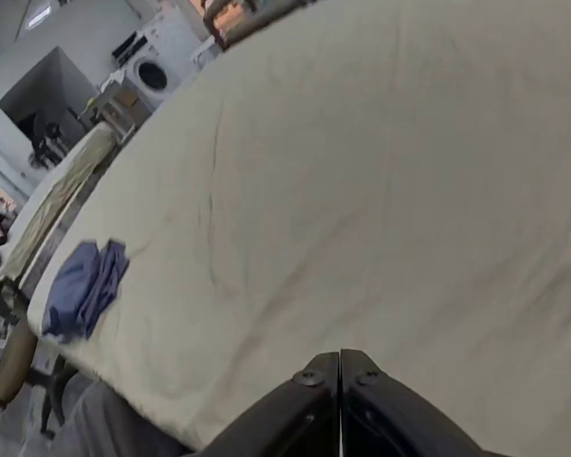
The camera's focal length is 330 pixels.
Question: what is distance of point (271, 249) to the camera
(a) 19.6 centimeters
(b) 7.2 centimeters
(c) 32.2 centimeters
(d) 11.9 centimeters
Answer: (c) 32.2 centimeters

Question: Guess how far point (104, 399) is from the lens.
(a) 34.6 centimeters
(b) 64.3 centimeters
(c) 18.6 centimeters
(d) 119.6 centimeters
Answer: (a) 34.6 centimeters

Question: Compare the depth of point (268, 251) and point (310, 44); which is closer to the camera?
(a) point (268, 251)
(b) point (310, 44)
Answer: (a) point (268, 251)

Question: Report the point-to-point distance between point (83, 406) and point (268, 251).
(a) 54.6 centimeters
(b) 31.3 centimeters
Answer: (b) 31.3 centimeters

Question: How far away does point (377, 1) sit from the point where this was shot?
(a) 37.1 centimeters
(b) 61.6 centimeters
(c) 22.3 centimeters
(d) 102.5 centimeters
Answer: (b) 61.6 centimeters

